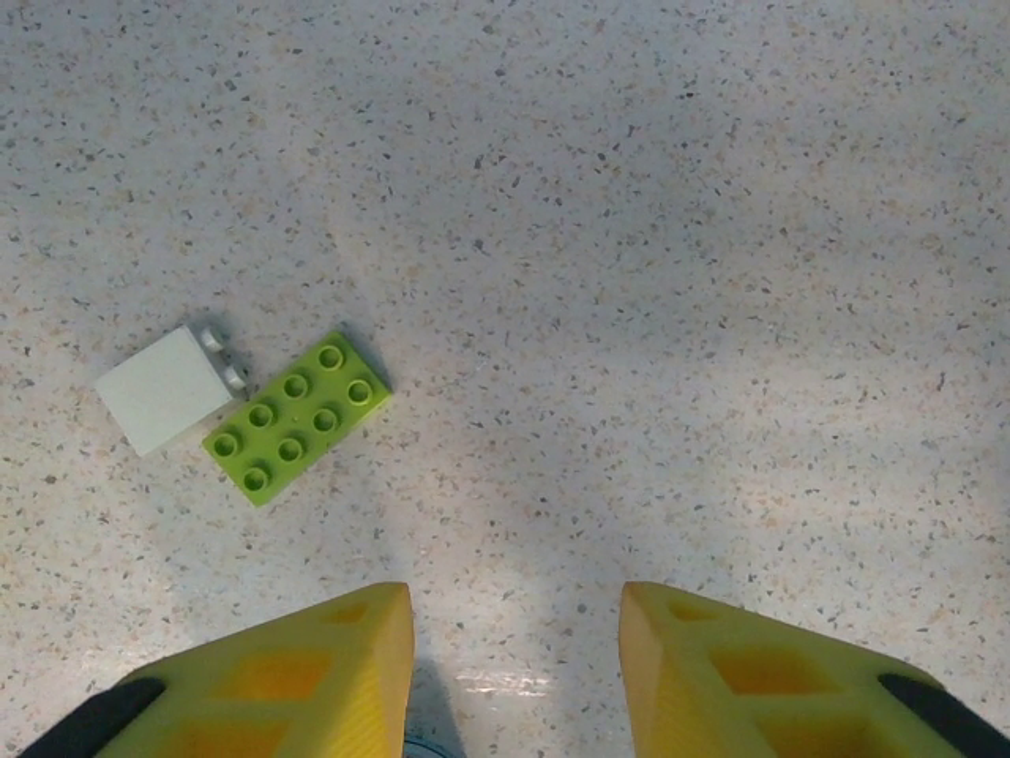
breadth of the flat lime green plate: 0.03 metres
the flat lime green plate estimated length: 0.06 metres
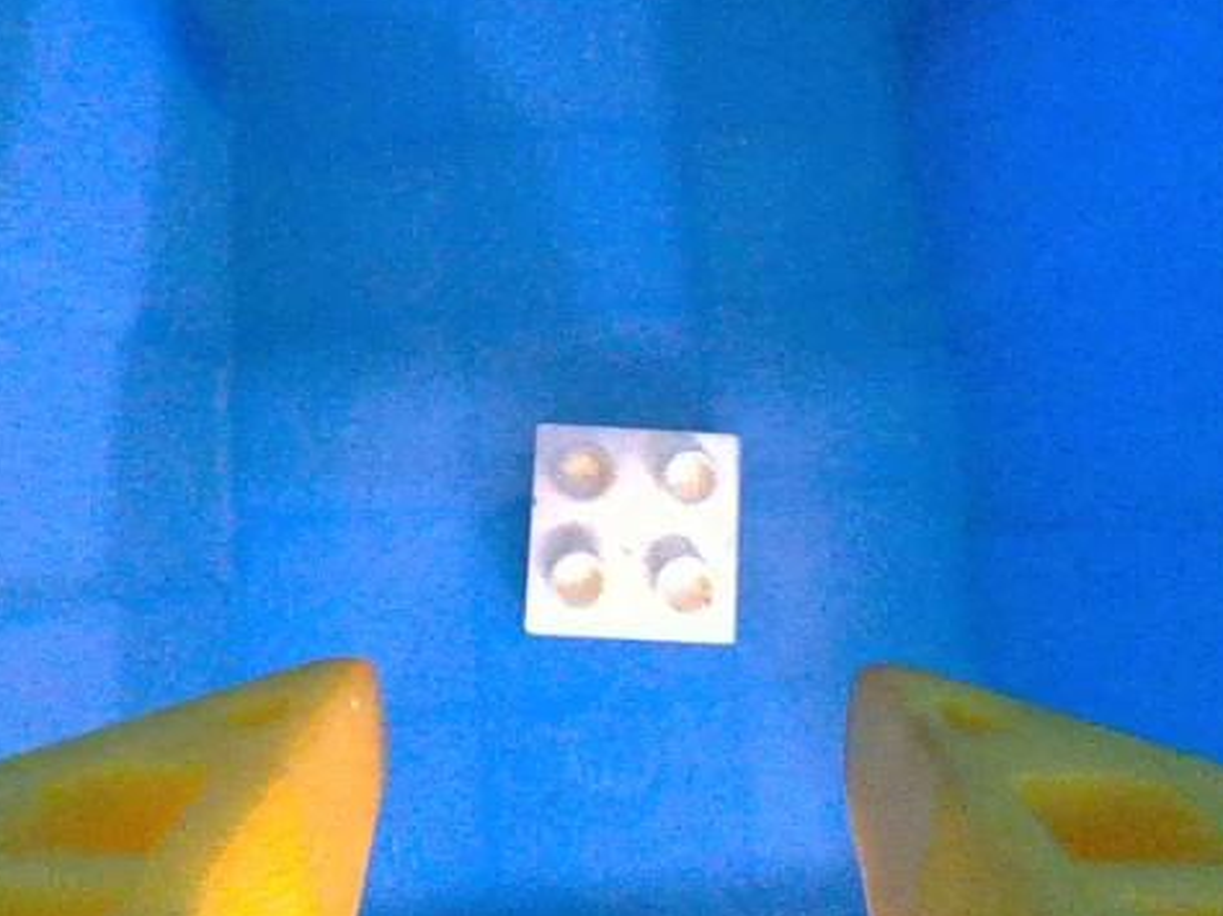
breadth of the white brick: 0.03 metres
